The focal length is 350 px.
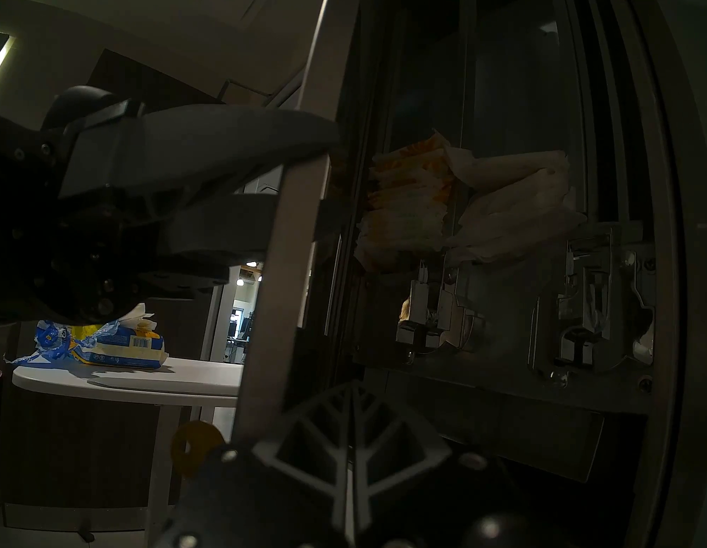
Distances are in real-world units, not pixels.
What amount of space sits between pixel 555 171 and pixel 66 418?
6.516 ft

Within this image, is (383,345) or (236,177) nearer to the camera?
(236,177)

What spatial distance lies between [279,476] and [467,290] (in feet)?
0.775

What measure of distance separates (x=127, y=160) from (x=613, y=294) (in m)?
0.233

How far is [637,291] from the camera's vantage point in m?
0.173

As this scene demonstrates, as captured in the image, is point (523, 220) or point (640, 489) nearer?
point (640, 489)

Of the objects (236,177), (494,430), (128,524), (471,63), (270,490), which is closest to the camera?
(270,490)

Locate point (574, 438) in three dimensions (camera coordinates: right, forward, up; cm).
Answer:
(13.4, 18.6, -9.8)

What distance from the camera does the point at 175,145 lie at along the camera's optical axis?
0.085m

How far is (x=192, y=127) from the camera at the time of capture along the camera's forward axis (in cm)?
8.6

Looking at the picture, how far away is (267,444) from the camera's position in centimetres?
7.9

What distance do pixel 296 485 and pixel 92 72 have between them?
2258 mm

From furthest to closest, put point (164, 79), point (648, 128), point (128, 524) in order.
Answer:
point (164, 79)
point (128, 524)
point (648, 128)

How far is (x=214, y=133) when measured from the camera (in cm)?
8.7

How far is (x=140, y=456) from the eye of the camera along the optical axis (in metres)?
1.548

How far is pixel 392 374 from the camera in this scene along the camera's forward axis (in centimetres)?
31.7

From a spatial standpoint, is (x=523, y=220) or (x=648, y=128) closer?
(x=648, y=128)

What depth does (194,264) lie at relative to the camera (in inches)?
6.11

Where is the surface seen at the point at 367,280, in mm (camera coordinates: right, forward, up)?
(15, 382, -7)

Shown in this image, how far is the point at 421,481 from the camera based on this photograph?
6.6 centimetres

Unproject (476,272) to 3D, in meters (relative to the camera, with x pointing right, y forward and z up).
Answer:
(0.100, 0.275, 0.002)

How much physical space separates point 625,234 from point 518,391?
12.4 centimetres

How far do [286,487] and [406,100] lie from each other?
0.446 m
